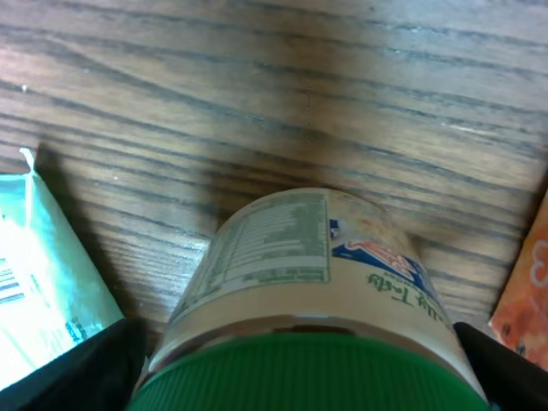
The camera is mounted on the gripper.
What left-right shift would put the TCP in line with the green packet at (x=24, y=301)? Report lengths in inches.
left: 3.1 inches
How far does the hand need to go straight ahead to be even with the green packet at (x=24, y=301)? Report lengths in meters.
0.012 meters
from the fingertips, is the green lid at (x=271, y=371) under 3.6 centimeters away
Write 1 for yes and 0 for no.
0
